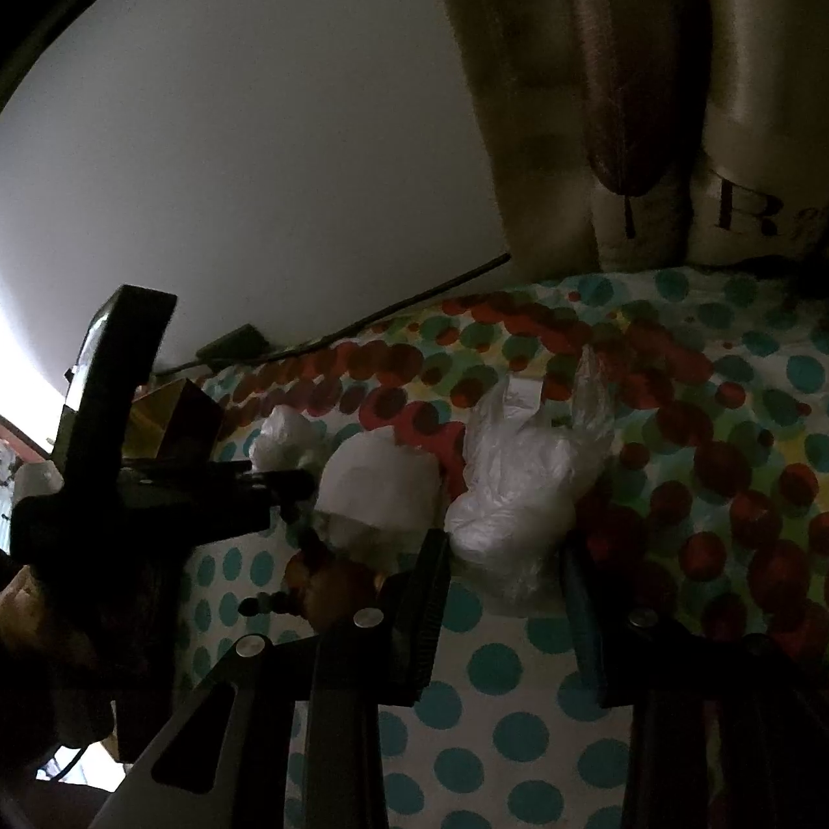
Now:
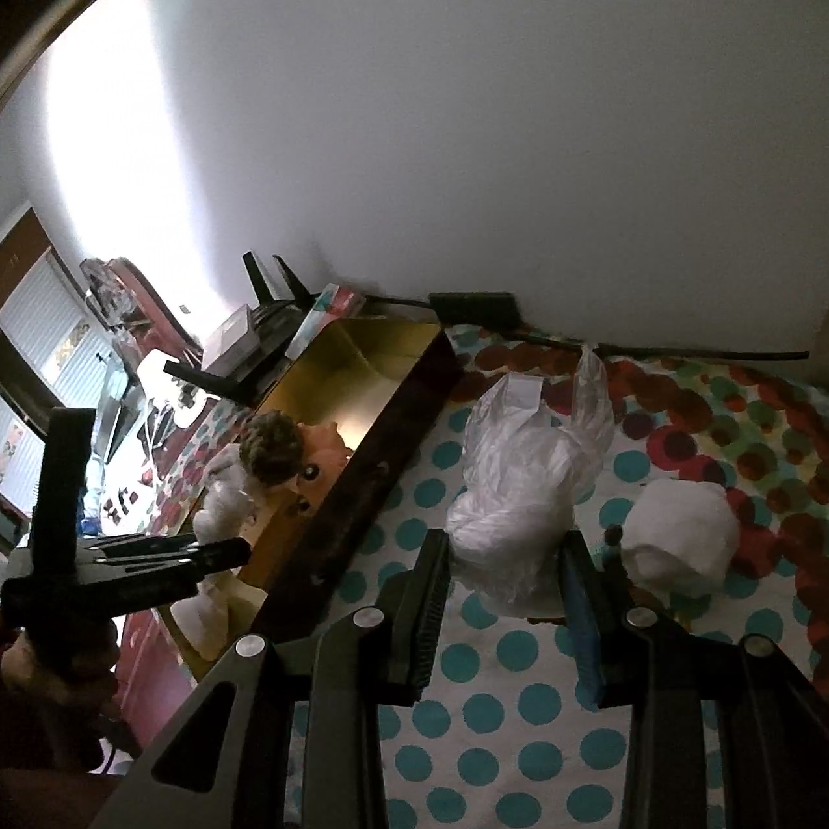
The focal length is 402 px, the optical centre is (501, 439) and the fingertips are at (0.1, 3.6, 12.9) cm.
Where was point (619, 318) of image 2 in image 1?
[334, 306]
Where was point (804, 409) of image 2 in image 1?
[527, 311]
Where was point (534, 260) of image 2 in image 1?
[248, 284]
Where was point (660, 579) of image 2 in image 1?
[358, 544]
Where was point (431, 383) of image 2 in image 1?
[197, 435]
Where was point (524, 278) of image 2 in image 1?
[250, 305]
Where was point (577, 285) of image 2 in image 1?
[285, 292]
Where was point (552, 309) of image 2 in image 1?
[284, 323]
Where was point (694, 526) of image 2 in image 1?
[354, 479]
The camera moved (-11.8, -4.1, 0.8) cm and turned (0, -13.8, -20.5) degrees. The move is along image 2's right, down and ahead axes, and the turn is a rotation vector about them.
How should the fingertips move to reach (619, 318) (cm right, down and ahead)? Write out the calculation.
In image 1: (334, 306)
Lens distortion: too large to triangulate
Depth by eye ≈ 31.2 cm
Right of the camera ≈ 9.8 cm
Down from the camera ≈ -10.0 cm
Offset = (right, down, depth) − fingertips = (9.8, -10.0, 31.2) − (0.1, 3.6, 12.9) = (9.7, -13.6, 18.3) cm
If I closed now, would that point be between the fingertips? no
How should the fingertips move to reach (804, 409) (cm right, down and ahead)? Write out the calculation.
In image 1: (527, 311)
Lens distortion: too large to triangulate
Depth by eye ≈ 23.5 cm
Right of the camera ≈ 22.5 cm
Down from the camera ≈ -2.2 cm
Offset = (right, down, depth) − fingertips = (22.5, -2.2, 23.5) − (0.1, 3.6, 12.9) = (22.4, -5.8, 10.6) cm
If I closed now, would that point be between the fingertips? no
